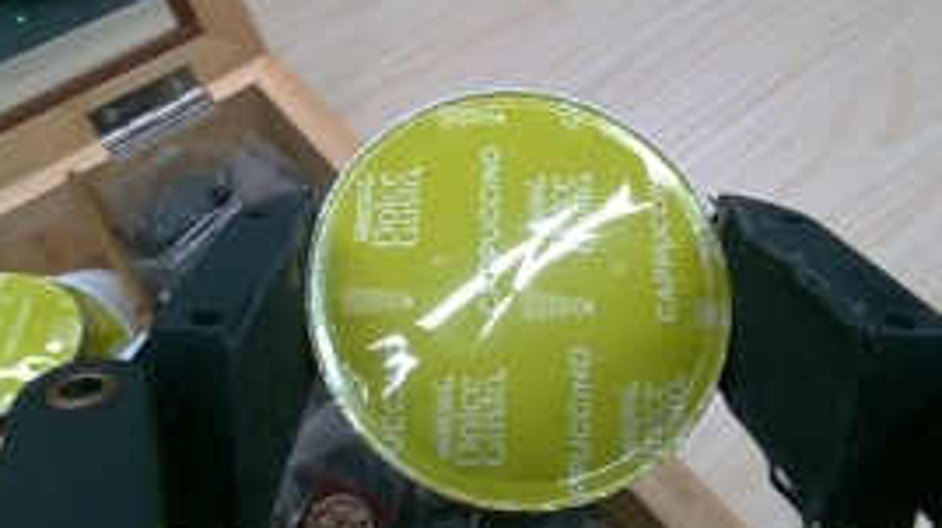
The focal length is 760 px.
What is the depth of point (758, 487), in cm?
22.3
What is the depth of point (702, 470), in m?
0.23
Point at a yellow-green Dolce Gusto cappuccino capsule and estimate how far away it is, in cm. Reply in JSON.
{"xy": [520, 295], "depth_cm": 8.6}
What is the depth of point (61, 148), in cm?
25.3
